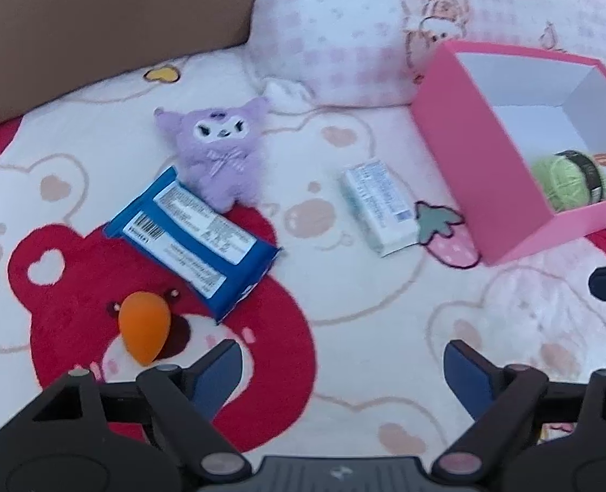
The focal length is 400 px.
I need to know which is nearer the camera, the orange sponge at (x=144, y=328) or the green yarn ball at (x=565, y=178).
the orange sponge

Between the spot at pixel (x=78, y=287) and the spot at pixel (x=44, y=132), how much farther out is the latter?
4.9 cm

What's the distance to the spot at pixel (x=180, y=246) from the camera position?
30.8 cm

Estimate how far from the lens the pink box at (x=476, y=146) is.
33.4 cm

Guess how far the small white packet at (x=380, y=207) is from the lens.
35.5 cm

